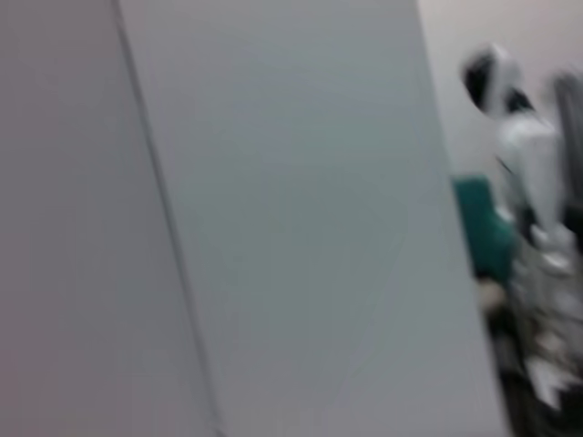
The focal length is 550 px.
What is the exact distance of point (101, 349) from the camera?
23.69 inches

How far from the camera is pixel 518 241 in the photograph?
209.2 centimetres

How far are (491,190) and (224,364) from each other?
1.212 meters

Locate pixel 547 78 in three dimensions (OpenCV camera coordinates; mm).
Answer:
(1039, -565, 2226)

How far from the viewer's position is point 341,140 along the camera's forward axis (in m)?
0.735

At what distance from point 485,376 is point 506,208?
150.9 cm

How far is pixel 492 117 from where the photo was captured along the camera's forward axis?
2.016 m

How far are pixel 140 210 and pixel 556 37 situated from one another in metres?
2.086

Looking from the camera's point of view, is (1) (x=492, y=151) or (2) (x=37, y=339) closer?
(2) (x=37, y=339)

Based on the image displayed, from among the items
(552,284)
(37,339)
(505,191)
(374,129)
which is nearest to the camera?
(37,339)

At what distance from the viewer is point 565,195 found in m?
1.771

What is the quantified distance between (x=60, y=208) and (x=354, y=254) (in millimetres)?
374

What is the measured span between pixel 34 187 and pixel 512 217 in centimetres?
185.8

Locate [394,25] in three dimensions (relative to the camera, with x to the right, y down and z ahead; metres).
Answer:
(0.138, -0.247, 0.704)

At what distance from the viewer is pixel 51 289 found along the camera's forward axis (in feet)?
1.791

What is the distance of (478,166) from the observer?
91.24 inches

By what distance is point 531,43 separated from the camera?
2.246m

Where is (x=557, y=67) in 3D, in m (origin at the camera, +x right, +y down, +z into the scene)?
(1.088, -0.612, 2.238)

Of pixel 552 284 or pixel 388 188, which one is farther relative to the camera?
pixel 552 284

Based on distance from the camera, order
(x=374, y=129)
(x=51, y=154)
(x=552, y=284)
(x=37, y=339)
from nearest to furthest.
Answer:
(x=37, y=339) → (x=51, y=154) → (x=374, y=129) → (x=552, y=284)

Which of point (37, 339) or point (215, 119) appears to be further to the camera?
point (215, 119)

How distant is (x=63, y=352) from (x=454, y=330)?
479 mm

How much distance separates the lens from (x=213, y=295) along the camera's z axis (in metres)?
0.802
